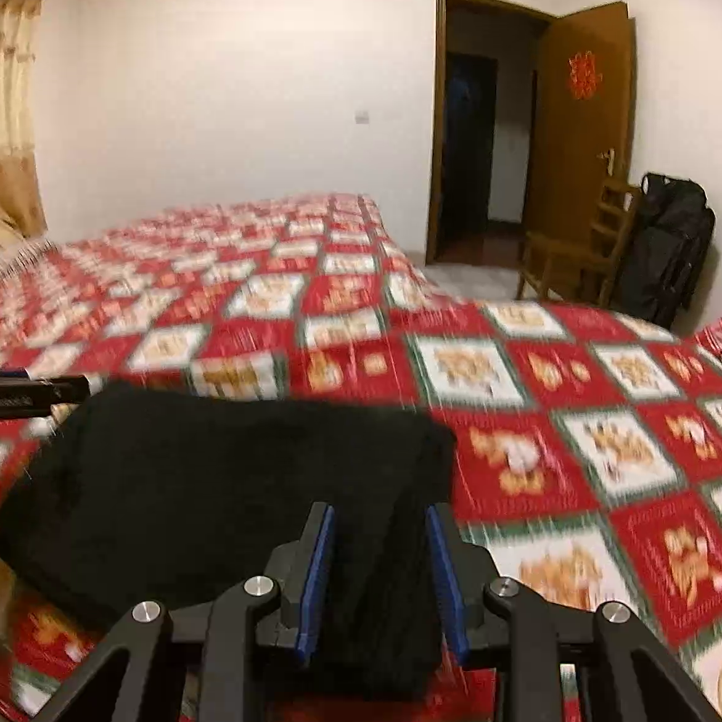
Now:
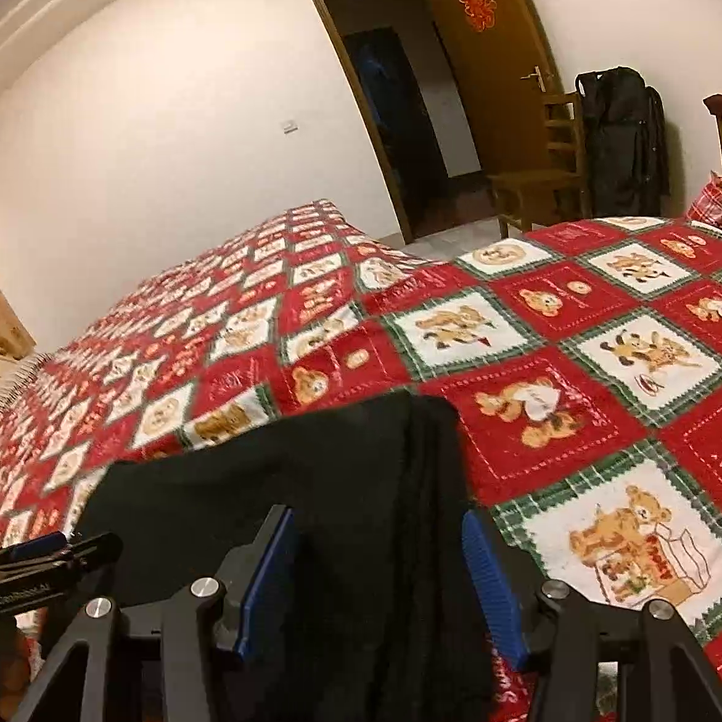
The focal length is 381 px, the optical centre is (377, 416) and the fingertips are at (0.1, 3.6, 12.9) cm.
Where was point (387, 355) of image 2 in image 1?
[403, 371]
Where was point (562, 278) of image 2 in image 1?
[569, 358]
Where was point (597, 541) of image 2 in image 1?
[541, 578]
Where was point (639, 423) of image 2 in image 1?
[596, 499]
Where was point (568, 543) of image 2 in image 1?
[518, 572]
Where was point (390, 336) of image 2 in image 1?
[408, 355]
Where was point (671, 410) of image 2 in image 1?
[624, 499]
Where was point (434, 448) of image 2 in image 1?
[438, 464]
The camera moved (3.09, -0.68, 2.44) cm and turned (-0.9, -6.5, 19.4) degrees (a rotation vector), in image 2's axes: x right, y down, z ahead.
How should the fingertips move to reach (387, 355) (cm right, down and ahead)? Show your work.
Same point in image 1: (403, 371)
Lens distortion: small
Without the rotation = (403, 371) rotated by (0.9, 6.5, -19.4) degrees = (428, 351)
Shift in x = 428 - 387 = 41 px
Pixels from centre = 428 - 377 = 51 px
Depth = (focal length * move right - pixels from centre * move ahead) / shift = (381 * 3.09 - 51 * 2.44) / 41 = (1177.29 - 124.44) / 41 = 1052.85 / 41 = 25.7 cm
Right of the camera = (x - centre x) * depth / focal length = (387 - 377) * 25.7 / 381 = 0.7 cm
Down from the camera = (y - centre y) * depth / focal length = (355 - 416) * 25.7 / 381 = -4.1 cm
Offset = (right, down, depth) - fingertips = (0.7, -4.1, 25.7) - (0.1, 3.6, 12.9) = (0.6, -7.7, 12.8) cm
If I closed now, would that point be between the fingertips? no
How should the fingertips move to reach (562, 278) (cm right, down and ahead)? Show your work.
Same point in image 1: (569, 358)
Lens distortion: too large to triangulate
Depth by eye ~ 28.3 cm
Right of the camera ~ 15.9 cm
Down from the camera ~ -11.8 cm
Offset = (right, down, depth) - fingertips = (15.9, -11.8, 28.3) - (0.1, 3.6, 12.9) = (15.8, -15.4, 15.4) cm
If I closed now, would that point be between the fingertips? no
